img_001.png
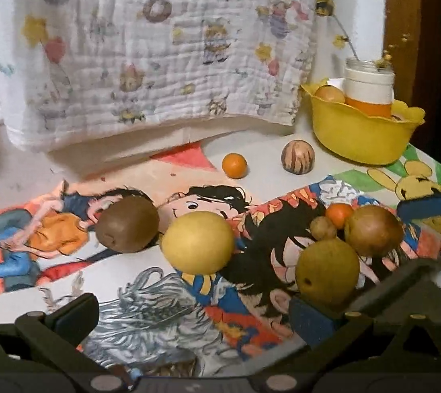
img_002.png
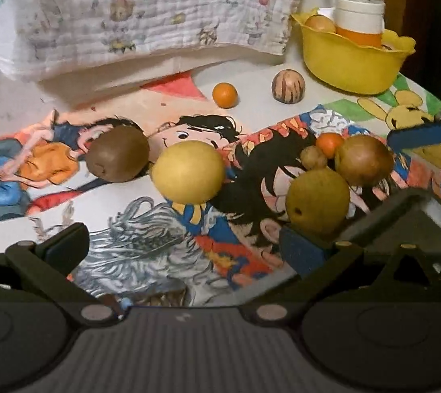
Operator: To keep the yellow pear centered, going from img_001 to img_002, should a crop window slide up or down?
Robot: Up
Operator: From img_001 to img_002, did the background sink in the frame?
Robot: No
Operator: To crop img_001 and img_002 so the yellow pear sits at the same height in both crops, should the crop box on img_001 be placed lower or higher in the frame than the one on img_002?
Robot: Lower
